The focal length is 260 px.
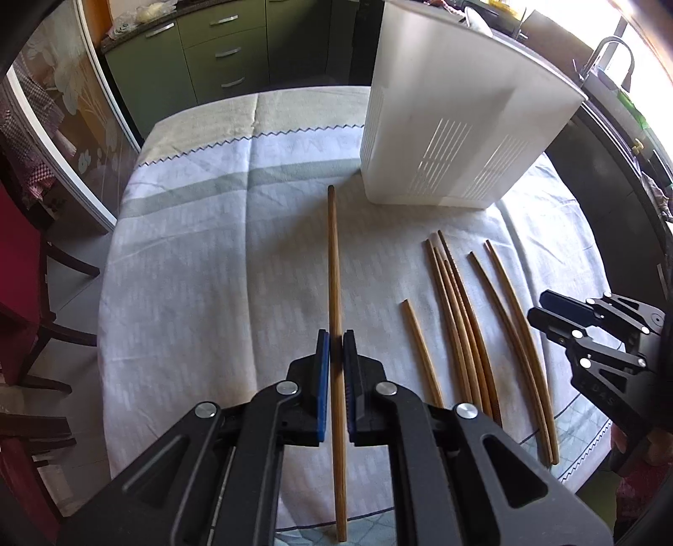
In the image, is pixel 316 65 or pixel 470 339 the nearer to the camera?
pixel 470 339

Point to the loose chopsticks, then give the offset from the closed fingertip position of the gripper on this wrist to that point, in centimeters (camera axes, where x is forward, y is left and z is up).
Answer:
(463, 328), offset (4.2, -9.6, -0.4)

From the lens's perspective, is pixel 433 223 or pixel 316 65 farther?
pixel 316 65

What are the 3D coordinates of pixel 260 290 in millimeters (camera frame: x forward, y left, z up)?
(176, 51, -10)

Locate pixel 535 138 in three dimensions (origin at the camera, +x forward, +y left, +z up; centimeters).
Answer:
(12.2, -14.2, 9.7)

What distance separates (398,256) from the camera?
19.2cm

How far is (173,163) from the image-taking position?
8.49 inches

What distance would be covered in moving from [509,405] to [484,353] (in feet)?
0.18

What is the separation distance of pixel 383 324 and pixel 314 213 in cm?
9.9

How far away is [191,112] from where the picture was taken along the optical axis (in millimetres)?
252

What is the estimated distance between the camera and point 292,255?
0.19m

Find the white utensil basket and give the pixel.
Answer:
(454, 122)

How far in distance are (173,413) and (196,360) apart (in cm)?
4.6

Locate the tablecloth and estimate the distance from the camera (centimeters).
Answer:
[189,252], 18.2 centimeters

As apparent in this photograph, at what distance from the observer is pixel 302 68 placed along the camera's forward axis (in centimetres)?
127.3

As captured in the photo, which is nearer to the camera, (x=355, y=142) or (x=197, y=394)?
(x=197, y=394)

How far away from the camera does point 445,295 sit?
0.18 meters

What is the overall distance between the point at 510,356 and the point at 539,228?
0.16 metres

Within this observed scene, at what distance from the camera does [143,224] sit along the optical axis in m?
0.19

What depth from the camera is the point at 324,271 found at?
18.4 centimetres

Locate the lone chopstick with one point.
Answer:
[335,269]
